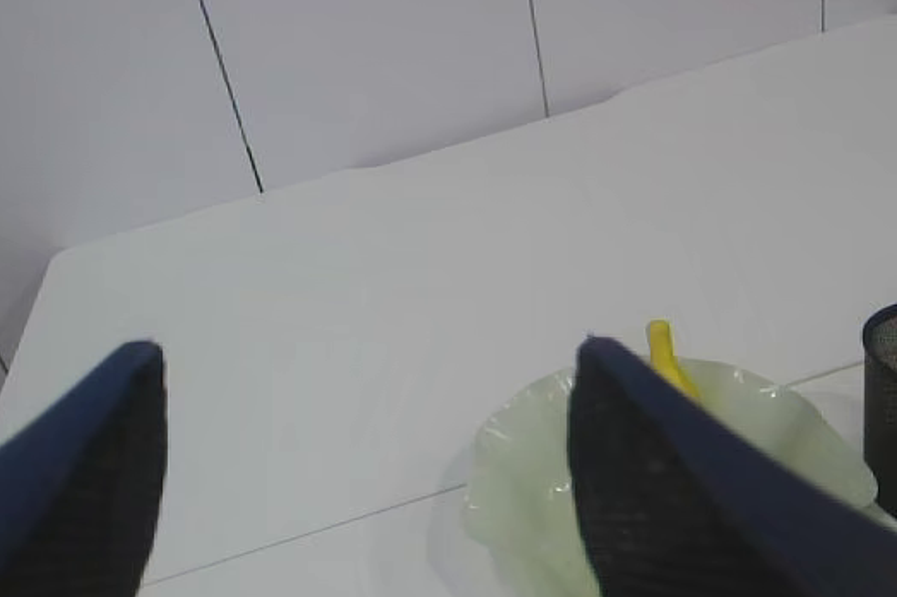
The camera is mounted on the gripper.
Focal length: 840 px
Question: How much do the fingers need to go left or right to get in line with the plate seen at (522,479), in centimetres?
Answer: That's 10.2 centimetres right.

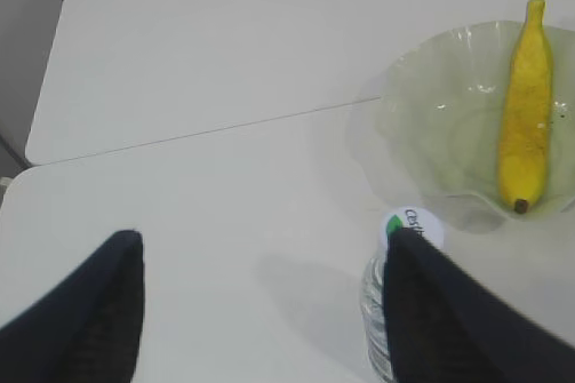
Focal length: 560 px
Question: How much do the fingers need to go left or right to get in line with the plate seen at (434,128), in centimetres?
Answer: That's 16.5 centimetres right.

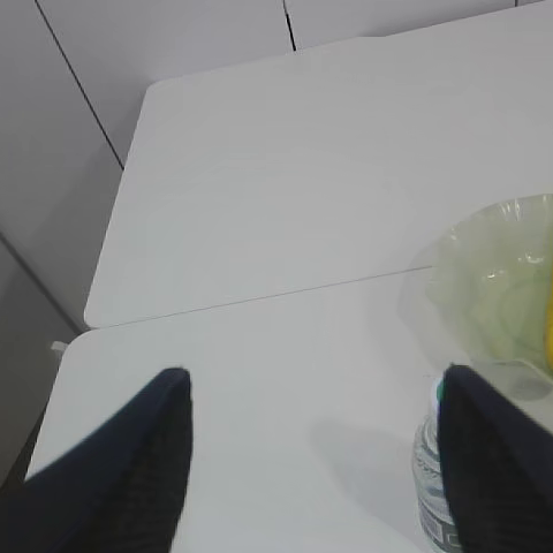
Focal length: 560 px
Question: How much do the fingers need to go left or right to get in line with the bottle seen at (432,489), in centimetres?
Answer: That's 7.0 centimetres right.

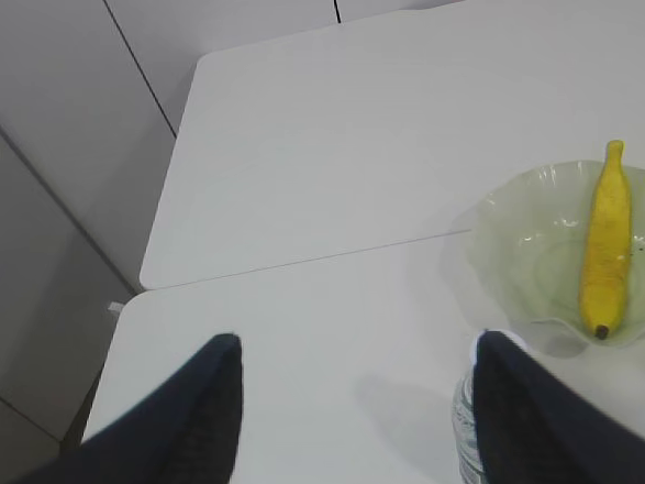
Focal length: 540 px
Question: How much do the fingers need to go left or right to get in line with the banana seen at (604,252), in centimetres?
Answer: That's 22.9 centimetres right.

